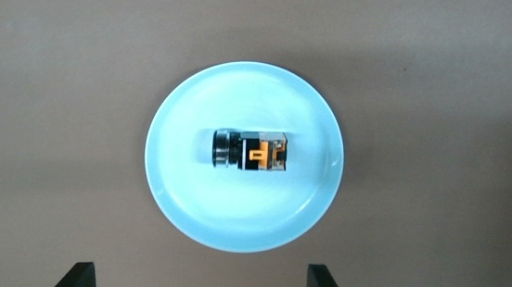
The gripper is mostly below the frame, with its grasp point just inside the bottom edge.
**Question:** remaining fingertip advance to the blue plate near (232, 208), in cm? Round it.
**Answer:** approximately 20 cm

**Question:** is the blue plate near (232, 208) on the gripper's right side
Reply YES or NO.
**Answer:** YES

